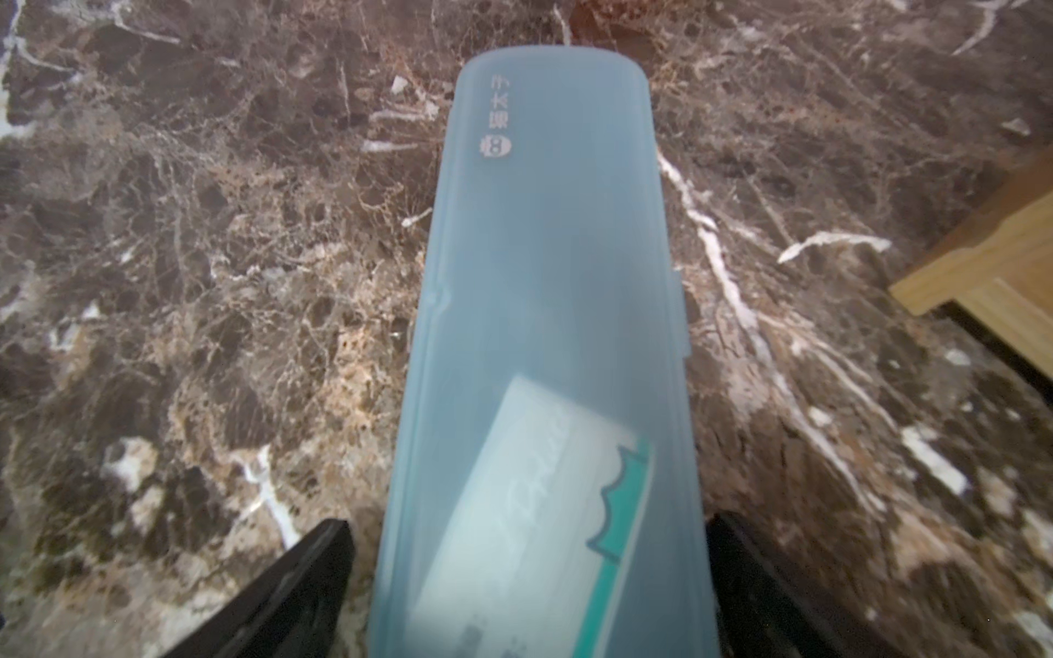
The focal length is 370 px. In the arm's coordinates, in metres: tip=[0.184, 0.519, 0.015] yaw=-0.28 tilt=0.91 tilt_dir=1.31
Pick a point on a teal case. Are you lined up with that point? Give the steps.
Teal case: pixel (543, 542)
Going straight down, the gripper lands at: (523, 540)
Gap right in the image ≈ 0.004 m
Gap up in the image ≈ 0.000 m
Image right, in the arm's axes = (cos(yaw), sin(yaw)) = (cos(-0.28), sin(-0.28)) = (0.961, -0.276)
Image up, in the arm's axes = (-sin(yaw), cos(yaw)) = (0.276, 0.961)
Move = gap right × image right + gap up × image up = 0.004 × (0.961, -0.276) + 0.000 × (0.276, 0.961) = (0.004, -0.001) m
Goal = tip + move = (0.184, 0.519) + (0.004, -0.001) = (0.188, 0.518) m
Length of the move = √(0.004² + (-0.001)²) = 0.004 m
Lined up (within 0.02 m)? 0.004 < 0.02, so yes
